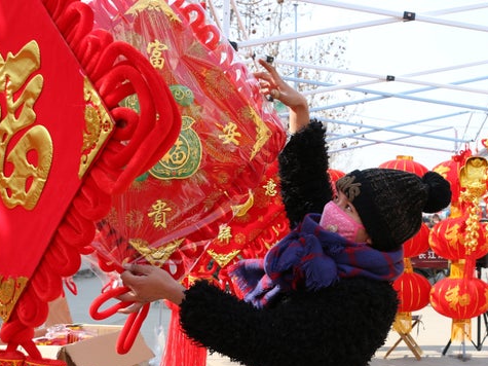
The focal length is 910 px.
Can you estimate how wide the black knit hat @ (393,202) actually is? 0.21 meters
